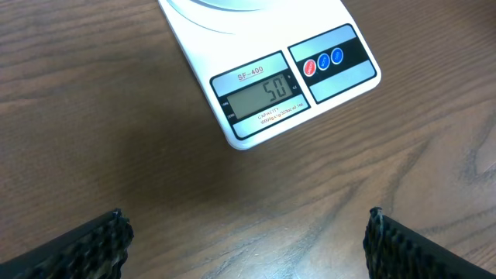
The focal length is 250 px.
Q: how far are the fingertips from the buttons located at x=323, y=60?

0.171 meters.

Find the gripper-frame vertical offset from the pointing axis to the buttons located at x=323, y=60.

Up: 0.039 meters.

